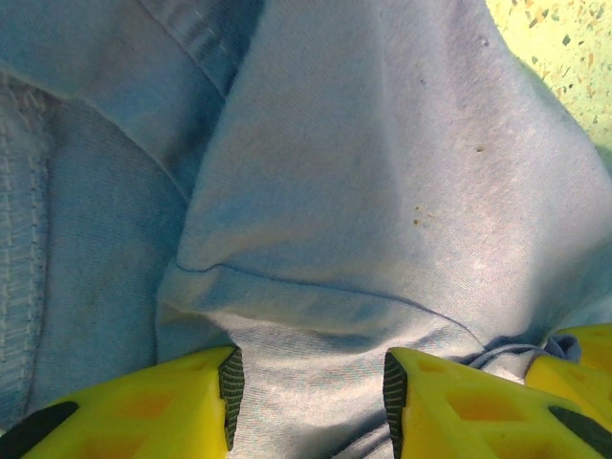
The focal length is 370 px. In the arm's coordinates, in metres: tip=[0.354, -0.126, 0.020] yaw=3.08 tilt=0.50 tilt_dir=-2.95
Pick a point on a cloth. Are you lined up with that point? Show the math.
Cloth: at (363, 191)
Spot straight below the gripper: (303, 355)
Error right in the picture ≈ 0.017 m
Error up in the picture ≈ 0.041 m
Picture right, in the arm's axes = (cos(yaw), sin(yaw)) = (cos(3.08), sin(3.08)) = (-0.998, 0.062)
Picture up, in the arm's axes = (-sin(yaw), cos(yaw)) = (-0.062, -0.998)
Move = error right * picture right + error up * picture up = 0.017 * (-0.998, 0.062) + 0.041 * (-0.062, -0.998) = (-0.020, -0.040) m
New position = tip + move = (0.354, -0.126) + (-0.020, -0.040) = (0.334, -0.166) m
Distance to move = sqrt((-0.020)^2 + (-0.040)^2) = 0.045 m
Lined up (within 0.02 m)? 0.045 >= 0.02, so no
